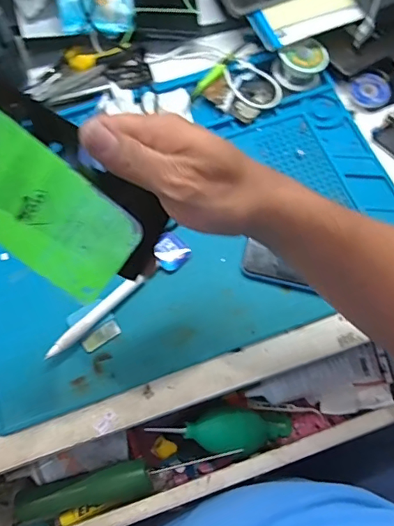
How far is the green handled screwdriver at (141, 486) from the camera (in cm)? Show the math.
Edges: (12, 515), (242, 453)
Real size across the view ≈ 23.8 cm
Size in the image = √((242 − 12)² + (515 − 453)²) = 238 px
Focal length ≈ 480 px
Depth = focal length × real size / size in the image = 480 × 23.8 / 238 = 48.0 cm
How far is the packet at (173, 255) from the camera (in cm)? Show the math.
Edges: (182, 241), (157, 267)
Real size across the view ≈ 3.7 cm
Size in the image = √((182 − 157)² + (267 − 241)²) = 36 px
Depth = focal length × real size / size in the image = 480 × 3.7 / 36 = 49.3 cm
